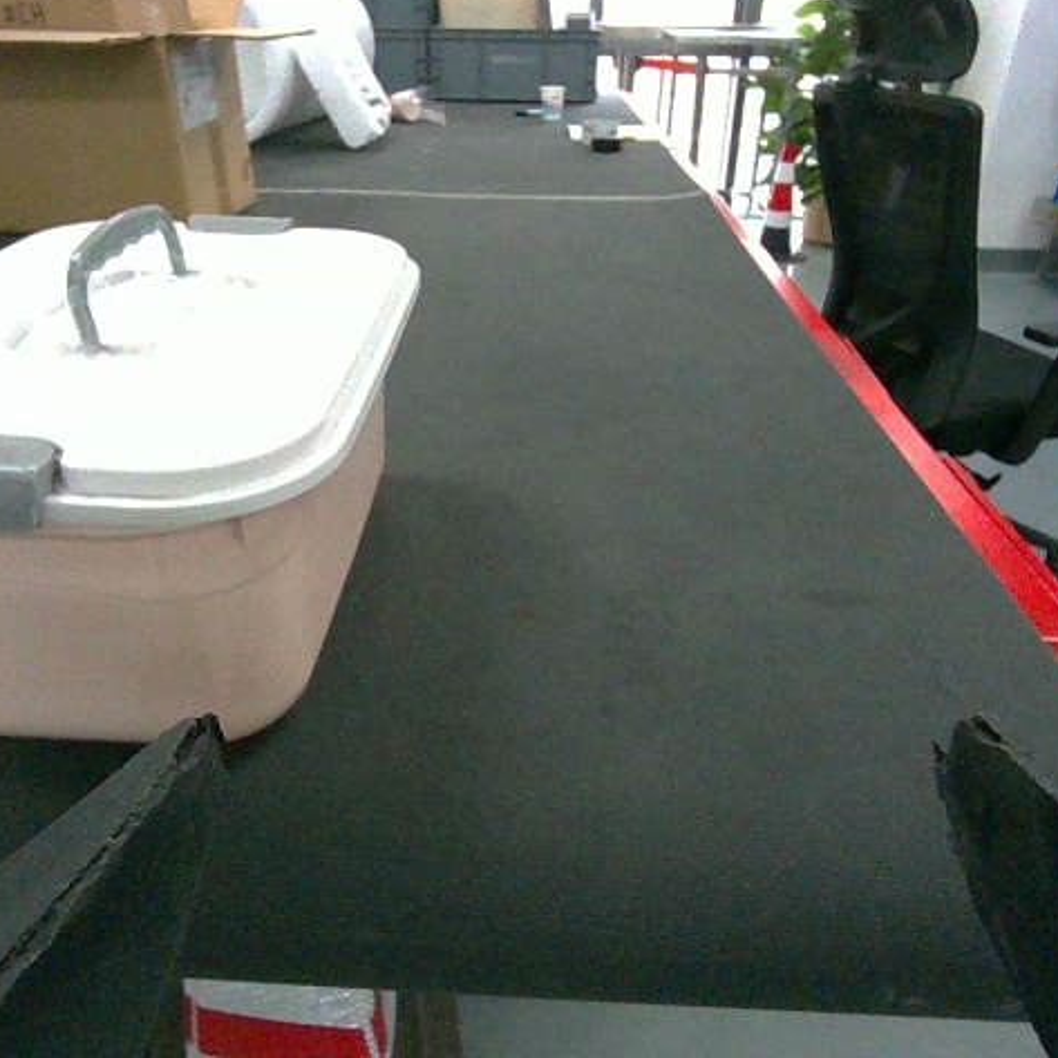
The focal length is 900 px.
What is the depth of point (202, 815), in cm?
9.5
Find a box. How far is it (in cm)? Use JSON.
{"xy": [61, 537], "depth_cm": 31.7}
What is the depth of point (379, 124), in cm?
195.2
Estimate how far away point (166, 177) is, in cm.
117.5
